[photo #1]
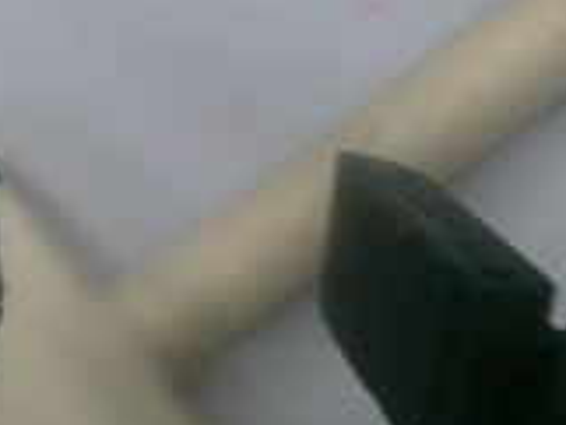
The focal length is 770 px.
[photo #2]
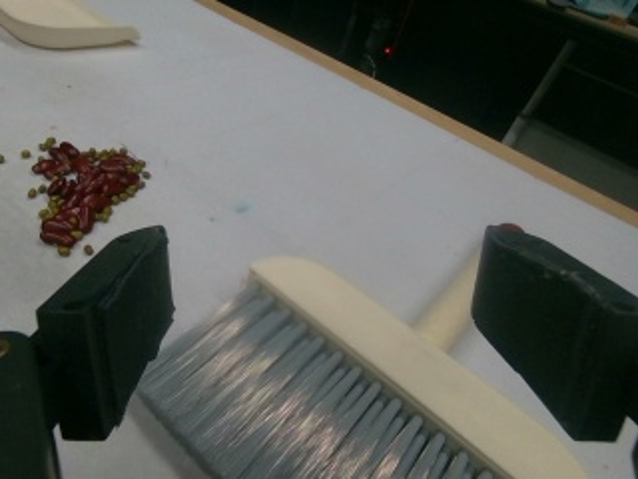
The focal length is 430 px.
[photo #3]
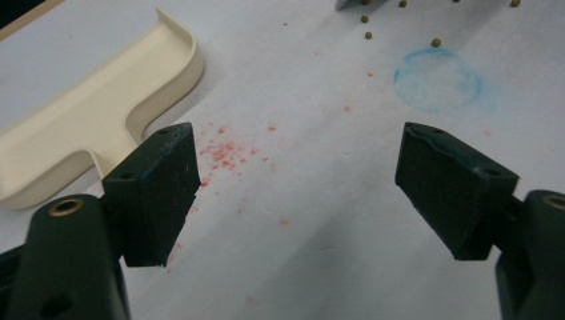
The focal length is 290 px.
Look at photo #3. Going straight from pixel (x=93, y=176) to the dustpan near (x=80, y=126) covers 5.5 cm.
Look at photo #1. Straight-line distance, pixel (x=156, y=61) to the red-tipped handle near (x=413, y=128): 6.7 cm.
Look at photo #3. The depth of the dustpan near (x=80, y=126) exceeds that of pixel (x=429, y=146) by 13.0 cm.
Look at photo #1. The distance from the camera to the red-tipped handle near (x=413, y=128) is 16.9 cm.
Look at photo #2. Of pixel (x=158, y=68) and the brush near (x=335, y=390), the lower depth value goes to the brush near (x=335, y=390).
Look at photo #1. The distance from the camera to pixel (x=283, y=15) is 20.1 cm.
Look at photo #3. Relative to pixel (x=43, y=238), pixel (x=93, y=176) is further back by 12.3 cm.
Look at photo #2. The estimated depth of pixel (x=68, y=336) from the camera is 6.2 cm.
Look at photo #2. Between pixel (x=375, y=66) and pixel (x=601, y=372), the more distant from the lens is pixel (x=375, y=66).
